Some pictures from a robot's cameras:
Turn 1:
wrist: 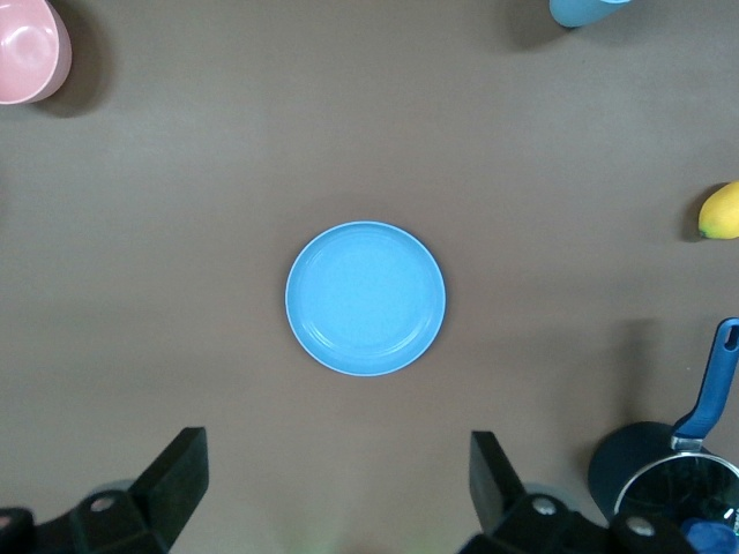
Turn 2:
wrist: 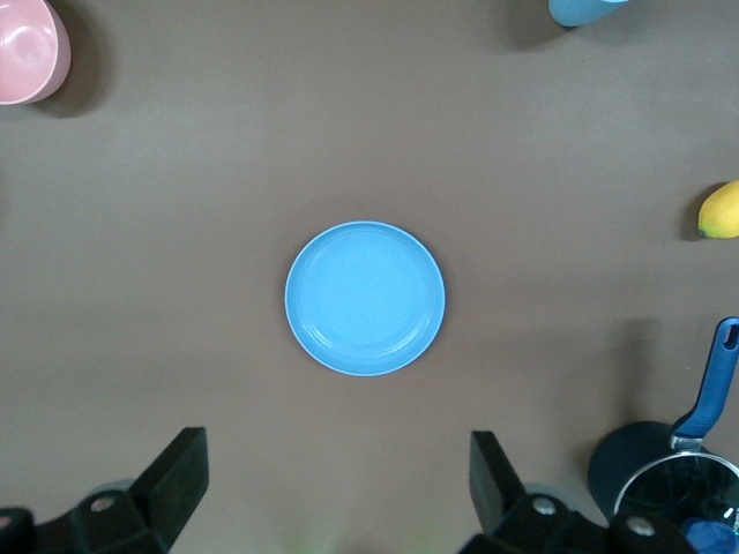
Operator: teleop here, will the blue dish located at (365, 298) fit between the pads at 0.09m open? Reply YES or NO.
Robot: NO
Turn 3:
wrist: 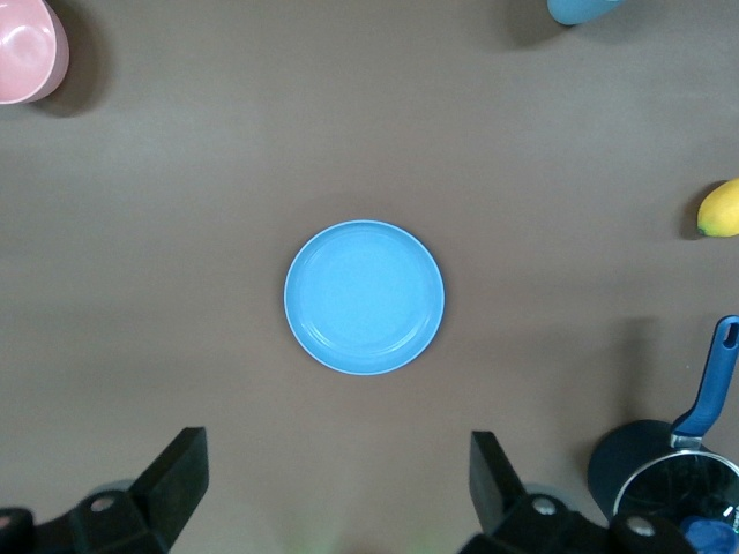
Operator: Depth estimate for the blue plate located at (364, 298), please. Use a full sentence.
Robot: From the viewpoint of this photo, the blue plate located at (364, 298) is 0.573m away.
